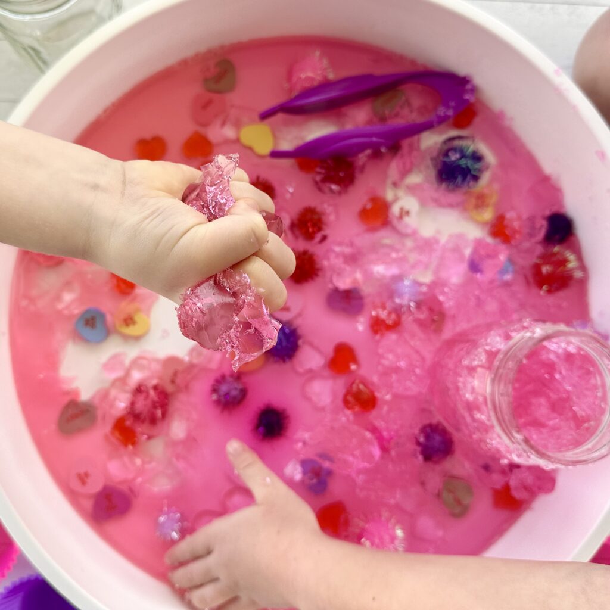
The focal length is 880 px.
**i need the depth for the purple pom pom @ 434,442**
The purple pom pom @ 434,442 sits about 512 mm away.

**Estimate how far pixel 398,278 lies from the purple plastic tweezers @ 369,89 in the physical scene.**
It's about 115 mm.

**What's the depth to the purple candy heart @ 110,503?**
I'd say 516 mm.

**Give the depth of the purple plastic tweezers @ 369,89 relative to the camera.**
It's roughly 526 mm from the lens.

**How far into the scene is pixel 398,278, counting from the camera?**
I'd estimate 528 mm.

